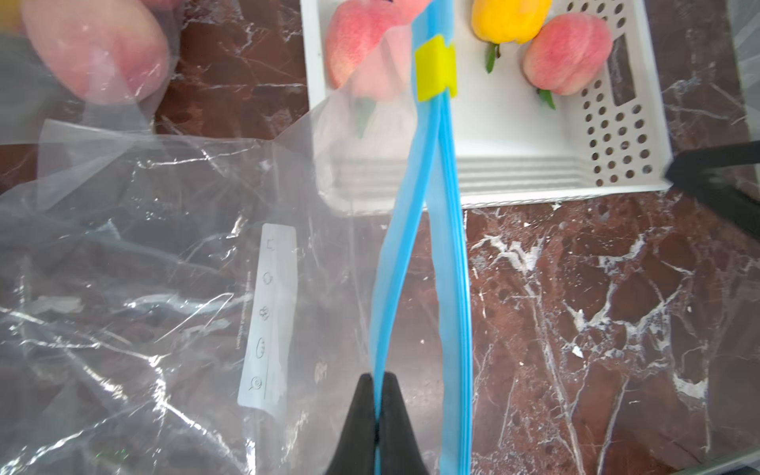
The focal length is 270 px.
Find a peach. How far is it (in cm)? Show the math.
Pixel: (568, 52)
Edge pixels: (539, 32), (597, 72)
Span in the image = √((597 - 539)² + (72 - 32)²) = 70 px
True span ≈ 7.4 cm
Distance from the camera = focal length × true span / span in the image = 270 × 7.4 / 70 = 28.5 cm
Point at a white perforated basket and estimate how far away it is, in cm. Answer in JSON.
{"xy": [534, 154], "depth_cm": 31.9}
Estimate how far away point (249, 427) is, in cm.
22.2
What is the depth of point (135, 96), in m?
0.192
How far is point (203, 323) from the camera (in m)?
0.222
